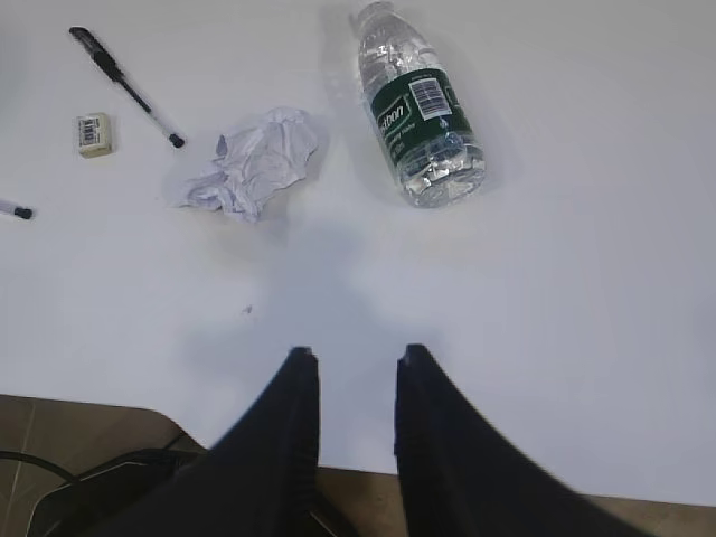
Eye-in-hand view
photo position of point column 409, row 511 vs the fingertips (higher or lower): Lower.
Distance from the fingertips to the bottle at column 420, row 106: 28.7 centimeters.
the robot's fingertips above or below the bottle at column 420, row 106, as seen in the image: Below.
